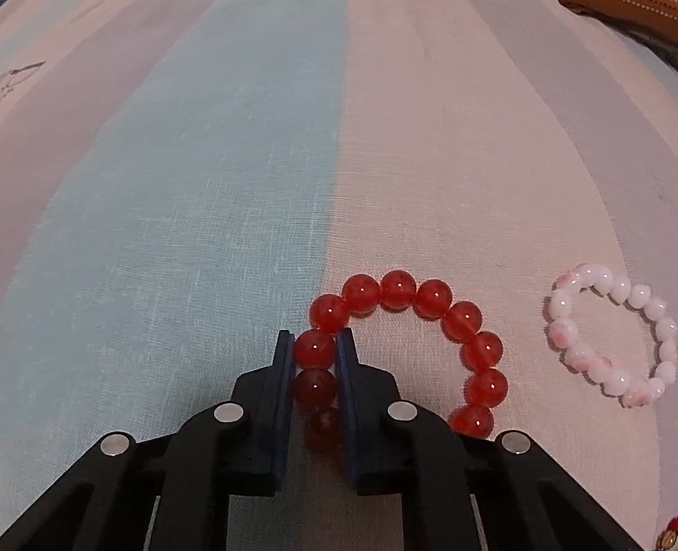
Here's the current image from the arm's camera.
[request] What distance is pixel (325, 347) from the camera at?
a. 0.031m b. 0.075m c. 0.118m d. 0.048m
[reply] c
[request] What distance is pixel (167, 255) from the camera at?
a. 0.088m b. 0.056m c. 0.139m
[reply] c
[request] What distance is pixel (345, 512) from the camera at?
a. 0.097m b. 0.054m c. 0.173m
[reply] a
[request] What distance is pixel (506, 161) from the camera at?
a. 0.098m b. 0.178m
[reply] b
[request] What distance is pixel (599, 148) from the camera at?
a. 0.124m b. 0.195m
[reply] b
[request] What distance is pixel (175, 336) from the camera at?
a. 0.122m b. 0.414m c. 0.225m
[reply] a
